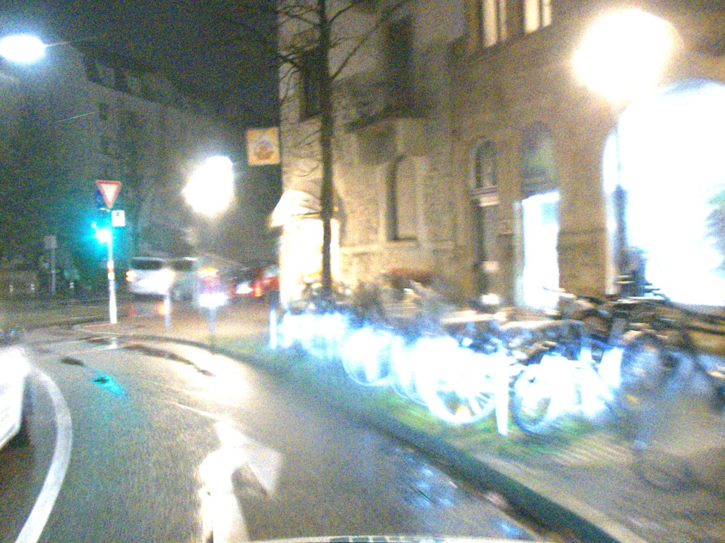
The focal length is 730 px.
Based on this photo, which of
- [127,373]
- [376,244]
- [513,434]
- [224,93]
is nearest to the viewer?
[513,434]

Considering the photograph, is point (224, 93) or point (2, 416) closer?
point (2, 416)

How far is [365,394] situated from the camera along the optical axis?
8.15 metres

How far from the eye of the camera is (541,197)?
1440cm

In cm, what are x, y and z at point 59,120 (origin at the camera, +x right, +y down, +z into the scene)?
(-2701, -1284, 6470)

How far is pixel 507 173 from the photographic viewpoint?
14.3 metres

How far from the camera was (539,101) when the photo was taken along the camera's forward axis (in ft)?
44.5

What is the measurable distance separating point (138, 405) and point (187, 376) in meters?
2.20

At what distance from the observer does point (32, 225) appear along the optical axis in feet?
150

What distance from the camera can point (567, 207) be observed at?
42.9 feet

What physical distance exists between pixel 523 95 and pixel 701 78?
390cm

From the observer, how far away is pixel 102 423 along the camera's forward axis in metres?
7.16

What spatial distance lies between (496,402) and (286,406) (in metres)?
2.55

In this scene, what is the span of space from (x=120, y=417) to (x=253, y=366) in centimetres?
400

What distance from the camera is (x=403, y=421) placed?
6.81 metres

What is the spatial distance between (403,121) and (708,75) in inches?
281

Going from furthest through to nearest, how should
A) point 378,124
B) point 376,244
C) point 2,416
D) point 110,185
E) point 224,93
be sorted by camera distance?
point 110,185 → point 376,244 → point 378,124 → point 224,93 → point 2,416

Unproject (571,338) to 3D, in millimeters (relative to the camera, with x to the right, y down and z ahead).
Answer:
(1714, 522, 6033)

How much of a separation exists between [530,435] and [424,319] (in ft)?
6.12

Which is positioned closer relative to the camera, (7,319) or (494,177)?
(7,319)

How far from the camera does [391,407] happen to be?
24.6 feet

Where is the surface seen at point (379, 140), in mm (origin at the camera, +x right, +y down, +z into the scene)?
(420, -3070, 17905)

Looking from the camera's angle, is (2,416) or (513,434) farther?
(513,434)
